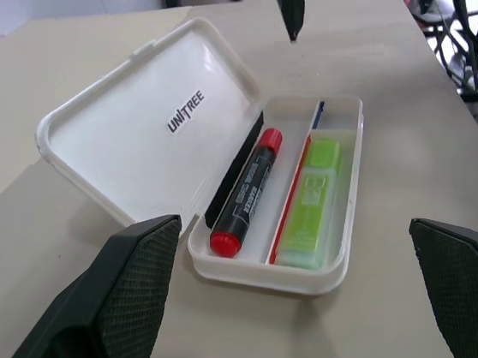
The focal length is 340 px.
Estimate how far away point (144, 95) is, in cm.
20.9
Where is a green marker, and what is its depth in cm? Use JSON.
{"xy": [303, 240], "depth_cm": 18.2}
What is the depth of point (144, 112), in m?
0.205
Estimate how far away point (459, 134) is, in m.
0.264
